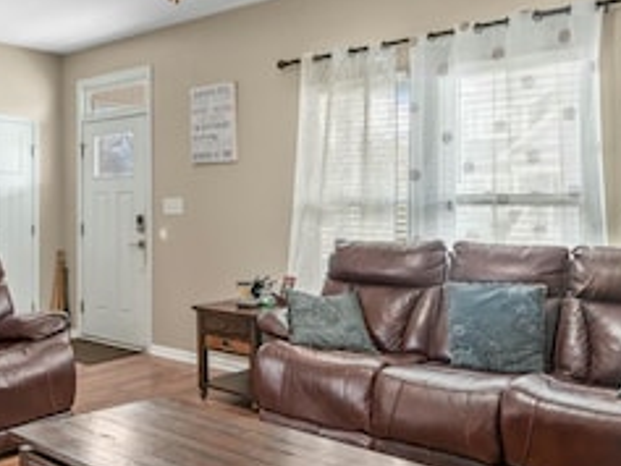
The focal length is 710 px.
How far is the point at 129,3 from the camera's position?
16.1 ft

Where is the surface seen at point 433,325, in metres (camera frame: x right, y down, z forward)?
(0.59, 0.47, 3.79)

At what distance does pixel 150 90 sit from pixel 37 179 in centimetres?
145

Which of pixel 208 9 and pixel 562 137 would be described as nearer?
pixel 562 137

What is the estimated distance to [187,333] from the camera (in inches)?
214

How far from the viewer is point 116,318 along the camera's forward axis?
597 centimetres

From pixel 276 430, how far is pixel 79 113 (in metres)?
4.58

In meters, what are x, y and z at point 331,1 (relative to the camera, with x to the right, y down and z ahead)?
(0.10, -1.51, 4.65)

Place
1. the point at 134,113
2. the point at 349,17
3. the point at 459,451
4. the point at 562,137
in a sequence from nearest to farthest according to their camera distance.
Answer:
1. the point at 459,451
2. the point at 562,137
3. the point at 349,17
4. the point at 134,113

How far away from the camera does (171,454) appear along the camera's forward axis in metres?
2.12

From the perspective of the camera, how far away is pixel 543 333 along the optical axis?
3.47 m

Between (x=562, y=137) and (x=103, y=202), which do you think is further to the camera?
(x=103, y=202)

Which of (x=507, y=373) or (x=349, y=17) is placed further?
(x=349, y=17)

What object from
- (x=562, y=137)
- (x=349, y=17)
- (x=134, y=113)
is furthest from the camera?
(x=134, y=113)

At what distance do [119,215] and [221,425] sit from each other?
383 centimetres

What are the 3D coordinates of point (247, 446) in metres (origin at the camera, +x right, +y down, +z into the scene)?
(-0.21, 0.67, 2.25)

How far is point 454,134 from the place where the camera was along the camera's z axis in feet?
13.6

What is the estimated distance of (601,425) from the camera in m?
2.83

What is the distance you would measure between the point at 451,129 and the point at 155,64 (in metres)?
2.61

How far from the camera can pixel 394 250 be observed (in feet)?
13.2

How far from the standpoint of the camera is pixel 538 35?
3869 mm

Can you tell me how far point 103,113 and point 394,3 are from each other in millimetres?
2830

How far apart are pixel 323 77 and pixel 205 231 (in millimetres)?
1502
